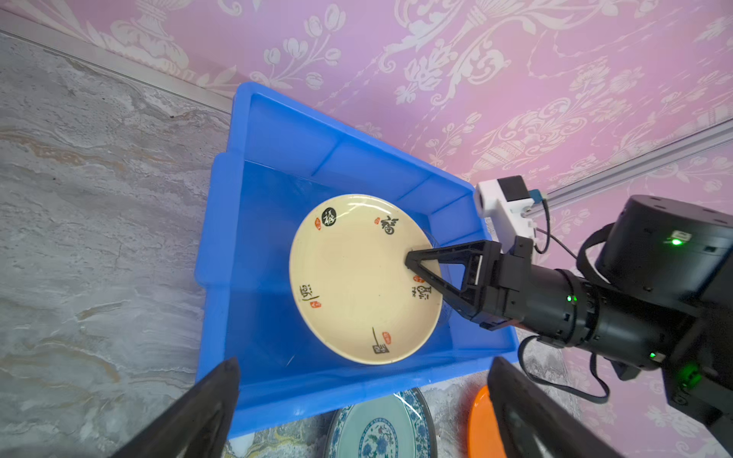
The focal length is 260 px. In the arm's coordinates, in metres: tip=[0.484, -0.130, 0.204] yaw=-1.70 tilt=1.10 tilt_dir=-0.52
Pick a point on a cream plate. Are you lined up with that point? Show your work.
Cream plate: pixel (367, 306)
Going straight down, the gripper lands at: (237, 372)
Gap right in the image ~ 0.082 m
Gap up in the image ~ 0.050 m
Image right, in the arm's axes = (cos(yaw), sin(yaw)) = (cos(-1.70), sin(-1.70)) = (-0.129, -0.992)
Image up, in the arm's axes = (-sin(yaw), cos(yaw)) = (0.992, -0.129)
Move = gap right * image right + gap up * image up = 0.082 * (-0.129, -0.992) + 0.050 * (0.992, -0.129) = (0.039, -0.088) m
Target = tip + move = (0.484, -0.130) + (0.039, -0.088) = (0.523, -0.218) m
Distance to move = sqrt(0.039**2 + (-0.088)**2) = 0.096 m
Lined up (within 0.02 m)? 0.096 >= 0.02, so no
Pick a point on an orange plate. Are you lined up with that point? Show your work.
Orange plate: pixel (485, 439)
Going straight down, the gripper lands at: (237, 372)
Gap right in the image ~ 0.353 m
Gap up in the image ~ -0.080 m
Image right, in the arm's axes = (cos(yaw), sin(yaw)) = (cos(-1.70), sin(-1.70)) = (-0.129, -0.992)
Image up, in the arm's axes = (-sin(yaw), cos(yaw)) = (0.992, -0.129)
Move = gap right * image right + gap up * image up = 0.353 * (-0.129, -0.992) + (-0.080) * (0.992, -0.129) = (-0.125, -0.340) m
Target = tip + move = (0.484, -0.130) + (-0.125, -0.340) = (0.359, -0.470) m
Distance to move = sqrt((-0.125)**2 + (-0.340)**2) = 0.362 m
Lined up (within 0.02 m)? 0.362 >= 0.02, so no
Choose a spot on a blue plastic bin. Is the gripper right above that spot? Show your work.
Blue plastic bin: pixel (296, 159)
Going straight down, the gripper lands at: (237, 372)
Gap right in the image ~ 0.010 m
Gap up in the image ~ 0.207 m
Image right, in the arm's axes = (cos(yaw), sin(yaw)) = (cos(-1.70), sin(-1.70)) = (-0.129, -0.992)
Image up, in the arm's axes = (-sin(yaw), cos(yaw)) = (0.992, -0.129)
Move = gap right * image right + gap up * image up = 0.010 * (-0.129, -0.992) + 0.207 * (0.992, -0.129) = (0.204, -0.037) m
Target = tip + move = (0.484, -0.130) + (0.204, -0.037) = (0.688, -0.167) m
Distance to move = sqrt(0.204**2 + (-0.037)**2) = 0.207 m
Lined up (within 0.02 m)? 0.207 >= 0.02, so no
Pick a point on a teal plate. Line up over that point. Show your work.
Teal plate: pixel (385, 426)
Going straight down, the gripper lands at: (237, 372)
Gap right in the image ~ 0.168 m
Gap up in the image ~ -0.051 m
Image right, in the arm's axes = (cos(yaw), sin(yaw)) = (cos(-1.70), sin(-1.70)) = (-0.129, -0.992)
Image up, in the arm's axes = (-sin(yaw), cos(yaw)) = (0.992, -0.129)
Move = gap right * image right + gap up * image up = 0.168 * (-0.129, -0.992) + (-0.051) * (0.992, -0.129) = (-0.072, -0.160) m
Target = tip + move = (0.484, -0.130) + (-0.072, -0.160) = (0.412, -0.290) m
Distance to move = sqrt((-0.072)**2 + (-0.160)**2) = 0.175 m
Already lined up (within 0.02 m)? 0.175 >= 0.02, so no
